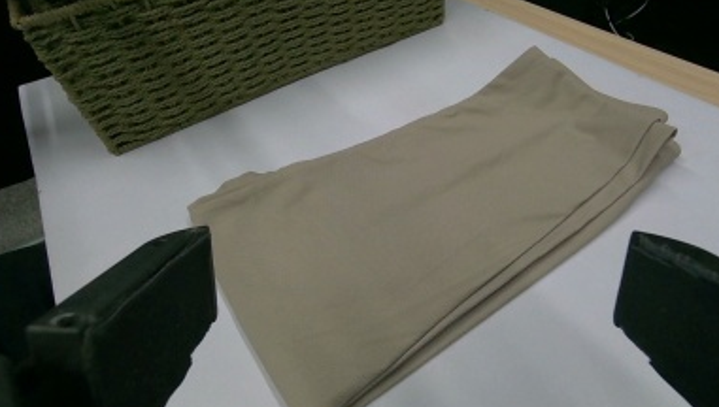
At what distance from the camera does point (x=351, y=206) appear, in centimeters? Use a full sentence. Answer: In this image, the depth of point (x=351, y=206) is roughly 29.0 cm.
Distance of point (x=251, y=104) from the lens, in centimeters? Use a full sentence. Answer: The distance between the lens and point (x=251, y=104) is 40.3 cm.
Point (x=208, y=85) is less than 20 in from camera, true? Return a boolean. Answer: true
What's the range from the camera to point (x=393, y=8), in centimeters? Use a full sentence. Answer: From the lens, point (x=393, y=8) is about 43.4 cm away.
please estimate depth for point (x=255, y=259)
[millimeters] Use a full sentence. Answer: The camera sees point (x=255, y=259) at a depth of 268 mm.
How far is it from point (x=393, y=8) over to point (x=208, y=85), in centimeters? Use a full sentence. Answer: The direct distance between point (x=393, y=8) and point (x=208, y=85) works out to 20.8 cm.
